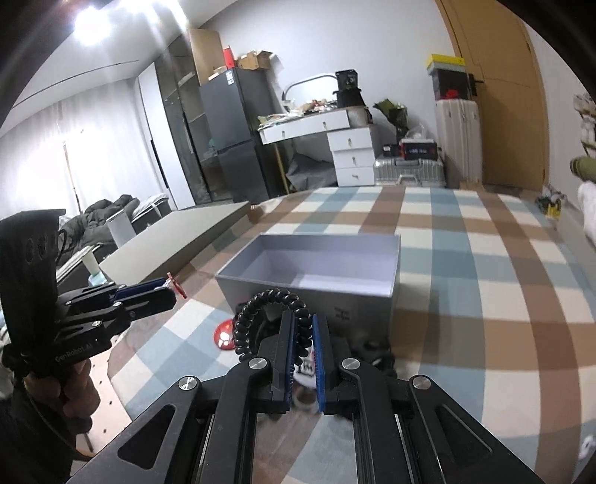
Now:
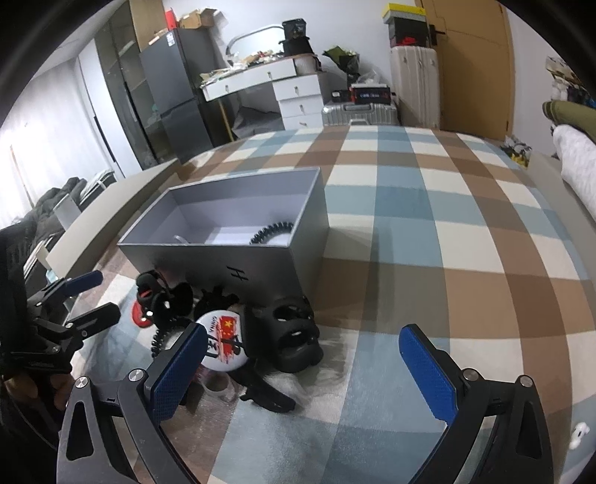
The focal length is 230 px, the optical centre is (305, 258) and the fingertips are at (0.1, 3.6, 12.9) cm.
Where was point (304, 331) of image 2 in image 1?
[383, 359]
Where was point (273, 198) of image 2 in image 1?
[359, 256]
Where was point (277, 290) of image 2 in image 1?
[366, 329]
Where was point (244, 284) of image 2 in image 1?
[342, 322]
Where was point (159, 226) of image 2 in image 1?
[249, 265]
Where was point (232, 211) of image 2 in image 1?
[317, 262]
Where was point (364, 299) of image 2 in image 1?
[424, 340]
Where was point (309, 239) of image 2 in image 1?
[395, 293]
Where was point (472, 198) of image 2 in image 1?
[508, 259]
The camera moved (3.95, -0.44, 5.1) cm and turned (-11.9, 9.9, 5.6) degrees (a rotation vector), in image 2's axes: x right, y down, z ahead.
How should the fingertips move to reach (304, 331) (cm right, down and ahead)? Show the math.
Match in image 1: (383, 359)
Lens distortion: too large to triangulate
Depth ≈ 12.3 cm
Right of the camera = (x - centre x) · depth / focal length = (304 - 305) · 12.3 / 230 = -0.1 cm
Down from the camera = (y - centre y) · depth / focal length = (331 - 258) · 12.3 / 230 = 3.9 cm
From the fingertips = (right, down, depth) - fingertips = (-0.1, 3.9, 12.3) - (0.1, 3.6, 12.9) = (-0.2, 0.3, -0.6) cm
Between the fingers? yes
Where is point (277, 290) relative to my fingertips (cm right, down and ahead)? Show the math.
Match in image 1: (366, 329)
Lens distortion: too large to triangulate
Depth ≈ 14.8 cm
Right of the camera = (x - centre x) · depth / focal length = (277 - 305) · 14.8 / 230 = -1.8 cm
Down from the camera = (y - centre y) · depth / focal length = (290 - 258) · 14.8 / 230 = 2.1 cm
From the fingertips = (right, down, depth) - fingertips = (-1.8, 2.1, 14.8) - (0.1, 3.6, 12.9) = (-1.9, -1.5, 1.9) cm
Between the fingers? no
